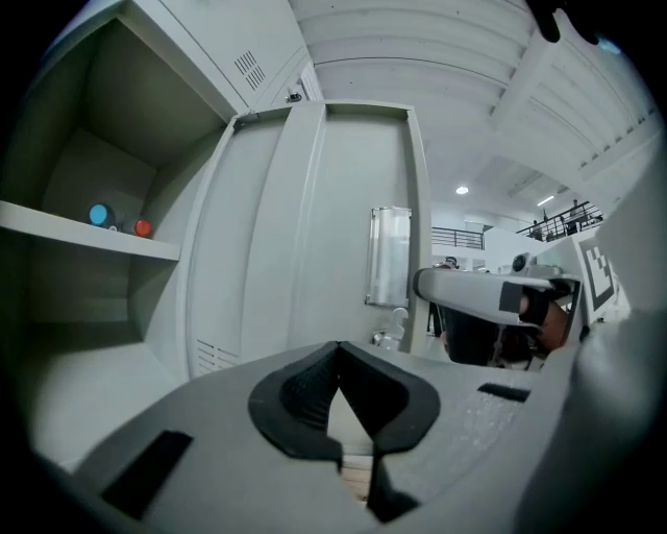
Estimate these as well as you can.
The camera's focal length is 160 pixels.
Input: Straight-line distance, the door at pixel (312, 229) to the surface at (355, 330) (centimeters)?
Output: 10.6 cm
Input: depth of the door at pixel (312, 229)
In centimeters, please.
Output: 15.2 cm
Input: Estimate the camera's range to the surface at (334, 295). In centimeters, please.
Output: 14.6 cm
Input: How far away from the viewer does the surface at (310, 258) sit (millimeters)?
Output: 150 mm
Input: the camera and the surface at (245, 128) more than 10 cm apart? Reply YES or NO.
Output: YES
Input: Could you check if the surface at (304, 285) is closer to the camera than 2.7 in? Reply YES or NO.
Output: NO
